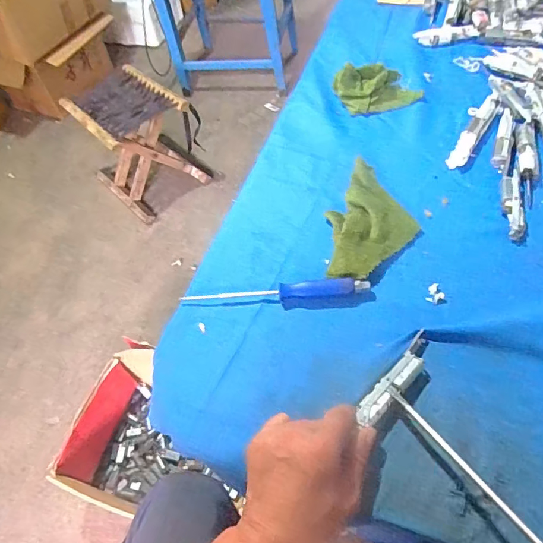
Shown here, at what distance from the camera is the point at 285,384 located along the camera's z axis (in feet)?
1.34

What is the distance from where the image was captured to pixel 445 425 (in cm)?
36.9

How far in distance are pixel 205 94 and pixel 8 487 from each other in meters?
1.48

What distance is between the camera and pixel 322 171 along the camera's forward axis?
566 mm

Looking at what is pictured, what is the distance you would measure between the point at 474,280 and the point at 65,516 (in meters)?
0.97

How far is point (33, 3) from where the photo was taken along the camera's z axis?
1.47 meters

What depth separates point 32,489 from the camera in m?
1.01

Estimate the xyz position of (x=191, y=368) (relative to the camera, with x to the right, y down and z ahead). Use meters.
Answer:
(-0.076, 0.093, 0.424)

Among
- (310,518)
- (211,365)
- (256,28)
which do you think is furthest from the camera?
(256,28)

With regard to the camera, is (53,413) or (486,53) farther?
(53,413)

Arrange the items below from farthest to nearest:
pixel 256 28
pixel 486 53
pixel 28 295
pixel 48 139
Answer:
pixel 256 28, pixel 48 139, pixel 28 295, pixel 486 53

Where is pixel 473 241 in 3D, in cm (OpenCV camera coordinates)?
(21.5, -3.2, 47.3)

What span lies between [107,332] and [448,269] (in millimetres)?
997

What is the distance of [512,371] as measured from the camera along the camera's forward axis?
1.282ft

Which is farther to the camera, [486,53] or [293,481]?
[486,53]

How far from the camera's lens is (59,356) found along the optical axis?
1155 millimetres

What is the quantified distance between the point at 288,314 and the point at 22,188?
4.879ft

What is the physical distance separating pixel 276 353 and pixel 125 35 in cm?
214.9

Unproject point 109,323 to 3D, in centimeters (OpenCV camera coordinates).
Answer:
(-44.5, 14.3, 122.5)

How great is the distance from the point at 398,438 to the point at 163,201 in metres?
1.27

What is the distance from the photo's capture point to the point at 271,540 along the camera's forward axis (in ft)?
1.00

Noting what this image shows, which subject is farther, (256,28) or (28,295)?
(256,28)

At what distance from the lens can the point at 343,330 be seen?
435mm
